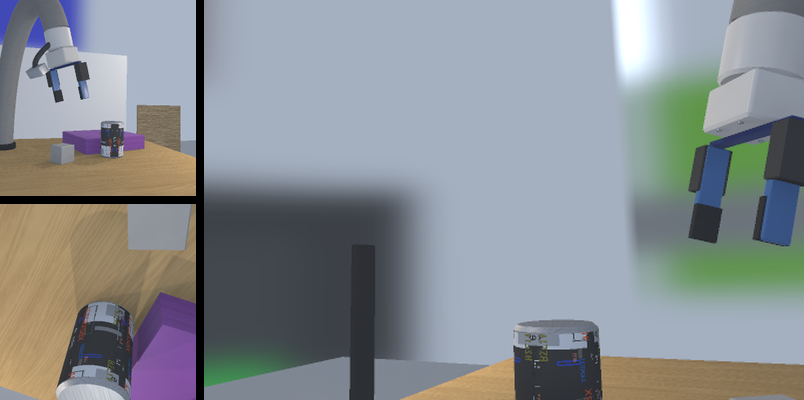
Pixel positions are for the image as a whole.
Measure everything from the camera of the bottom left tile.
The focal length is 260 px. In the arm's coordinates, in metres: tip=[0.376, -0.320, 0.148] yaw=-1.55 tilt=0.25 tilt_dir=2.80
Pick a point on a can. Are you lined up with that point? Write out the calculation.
Can: at (98, 362)
Spot straight below the gripper: (125, 206)
Gap right in the picture ≈ -0.021 m
Gap up in the picture ≈ -0.119 m
Picture right, in the arm's axes = (cos(yaw), sin(yaw)) = (cos(-1.55), sin(-1.55)) = (0.021, -1.000)
Picture up, in the arm's axes = (-sin(yaw), cos(yaw)) = (1.000, 0.021)
Move = gap right × picture right + gap up × picture up = -0.021 × (0.021, -1.000) + (-0.119) × (1.000, 0.021) = (-0.119, 0.019) m
Goal = tip + move = (0.376, -0.320) + (-0.119, 0.019) = (0.257, -0.301) m
Length of the move = √((-0.119)² + 0.019²) = 0.121 m
Lined up (within 0.02 m)? 0.121 ≥ 0.02, so no
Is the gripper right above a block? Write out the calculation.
Block: at (158, 211)
Spot straight below the gripper: (125, 206)
Gap right in the picture ≈ 0.028 m
Gap up in the picture ≈ 0.014 m
Picture right, in the arm's axes = (cos(yaw), sin(yaw)) = (cos(-1.55), sin(-1.55)) = (0.021, -1.000)
Picture up, in the arm's axes = (-sin(yaw), cos(yaw)) = (1.000, 0.021)
Move = gap right × picture right + gap up × picture up = 0.028 × (0.021, -1.000) + 0.014 × (1.000, 0.021) = (0.015, -0.028) m
Goal = tip + move = (0.376, -0.320) + (0.015, -0.028) = (0.391, -0.348) m
Length of the move = √(0.015² + (-0.028)²) = 0.032 m
Lined up (within 0.02 m)? 0.032 ≥ 0.02, so no
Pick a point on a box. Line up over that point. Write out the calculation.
Box: at (192, 357)
Spot straight below the gripper: (125, 206)
Gap right in the picture ≈ 0.078 m
Gap up in the picture ≈ -0.157 m
Picture right, in the arm's axes = (cos(yaw), sin(yaw)) = (cos(-1.55), sin(-1.55)) = (0.021, -1.000)
Picture up, in the arm's axes = (-sin(yaw), cos(yaw)) = (1.000, 0.021)
Move = gap right × picture right + gap up × picture up = 0.078 × (0.021, -1.000) + (-0.157) × (1.000, 0.021) = (-0.155, -0.081) m
Goal = tip + move = (0.376, -0.320) + (-0.155, -0.081) = (0.221, -0.401) m
Length of the move = √((-0.155)² + (-0.081)²) = 0.175 m
Lined up to begin with (within 0.02 m)? 0.175 ≥ 0.02, so no
